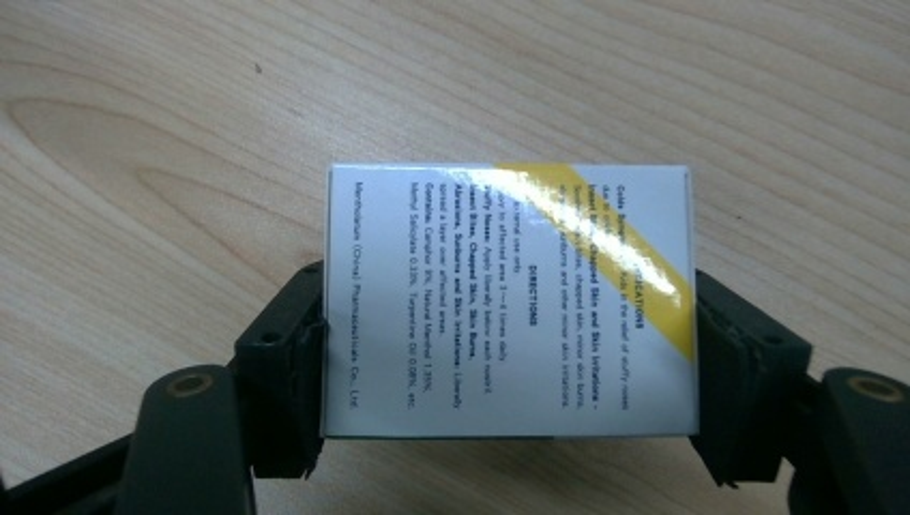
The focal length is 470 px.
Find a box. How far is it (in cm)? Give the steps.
Position in the image: (509, 273)
Edge pixels: (325, 300), (694, 300)
Apparent span = 694 - 325 = 369 px
Physical span: about 5.5 cm
Depth = focal length * physical span / apparent span = 470 * 5.5 / 369 = 7.0 cm
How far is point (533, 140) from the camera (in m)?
0.13
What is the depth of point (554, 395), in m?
0.07
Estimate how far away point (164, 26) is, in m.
0.13
